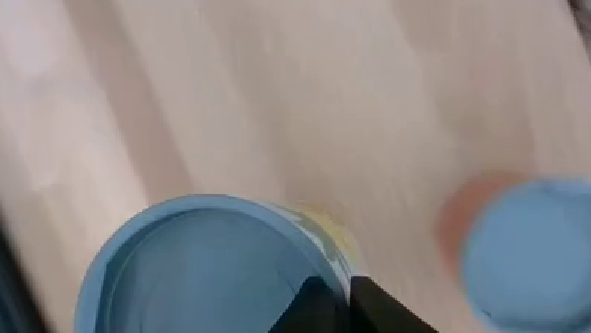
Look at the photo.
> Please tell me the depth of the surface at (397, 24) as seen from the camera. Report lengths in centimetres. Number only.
24.0
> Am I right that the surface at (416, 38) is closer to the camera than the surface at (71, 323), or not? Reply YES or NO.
YES.
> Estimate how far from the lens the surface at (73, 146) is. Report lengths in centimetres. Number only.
30.9
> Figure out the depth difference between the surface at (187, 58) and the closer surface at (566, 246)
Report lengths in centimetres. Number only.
7.4
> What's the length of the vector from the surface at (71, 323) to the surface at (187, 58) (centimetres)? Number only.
19.2
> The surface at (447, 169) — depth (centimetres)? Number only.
23.8
